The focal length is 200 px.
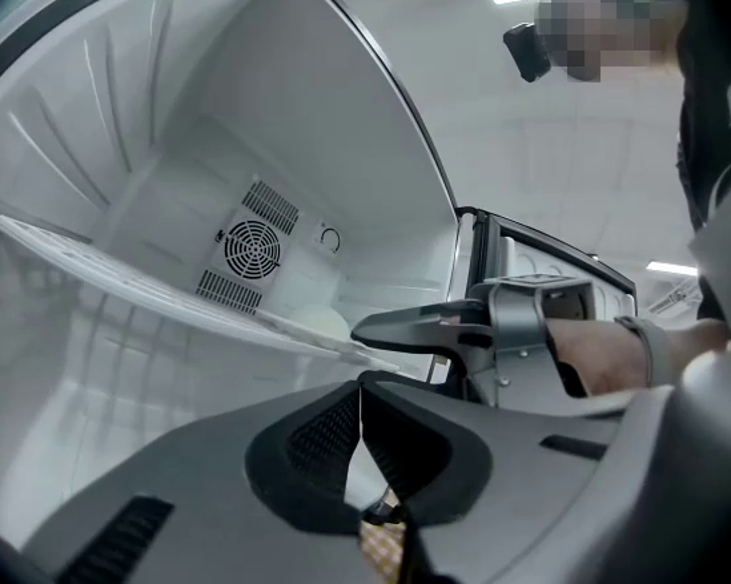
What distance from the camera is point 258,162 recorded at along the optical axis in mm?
234

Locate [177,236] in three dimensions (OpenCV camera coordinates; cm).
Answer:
(-21.6, -6.4, 17.3)

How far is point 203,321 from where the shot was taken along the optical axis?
0.086 m

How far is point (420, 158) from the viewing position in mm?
204

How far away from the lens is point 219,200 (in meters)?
0.205

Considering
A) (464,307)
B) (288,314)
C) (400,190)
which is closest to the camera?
(464,307)

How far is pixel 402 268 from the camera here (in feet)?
1.023

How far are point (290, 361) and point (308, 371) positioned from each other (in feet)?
0.129

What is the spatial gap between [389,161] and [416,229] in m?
0.125

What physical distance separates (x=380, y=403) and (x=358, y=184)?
27.1 cm

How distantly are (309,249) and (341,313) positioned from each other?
0.124 metres

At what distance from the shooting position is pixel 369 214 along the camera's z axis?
0.325m

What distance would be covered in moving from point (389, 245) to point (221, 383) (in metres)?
0.339

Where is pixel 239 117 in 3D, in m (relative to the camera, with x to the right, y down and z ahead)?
(-0.153, -0.216, 0.171)

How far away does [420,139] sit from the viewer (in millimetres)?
180

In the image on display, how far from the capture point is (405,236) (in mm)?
329

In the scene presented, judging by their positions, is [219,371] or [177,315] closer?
[177,315]

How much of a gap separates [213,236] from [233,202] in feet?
0.173

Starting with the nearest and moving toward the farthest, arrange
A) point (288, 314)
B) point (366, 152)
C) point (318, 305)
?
1. point (366, 152)
2. point (288, 314)
3. point (318, 305)

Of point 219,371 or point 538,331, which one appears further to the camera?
point 219,371

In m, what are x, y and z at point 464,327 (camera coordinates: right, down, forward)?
(0.067, 0.024, 0.129)

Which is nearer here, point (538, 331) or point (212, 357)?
point (538, 331)

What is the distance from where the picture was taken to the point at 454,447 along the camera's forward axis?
0.051m
